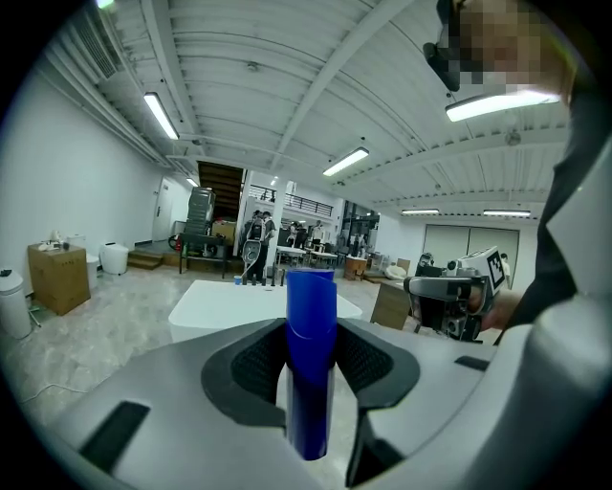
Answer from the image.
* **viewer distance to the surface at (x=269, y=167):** 346.4 centimetres
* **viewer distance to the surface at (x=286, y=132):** 201.1 centimetres
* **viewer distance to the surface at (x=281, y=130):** 212.1 centimetres
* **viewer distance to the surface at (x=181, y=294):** 180.5 centimetres
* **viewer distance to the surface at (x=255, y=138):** 238.7 centimetres
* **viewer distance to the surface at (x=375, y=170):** 280.6 centimetres
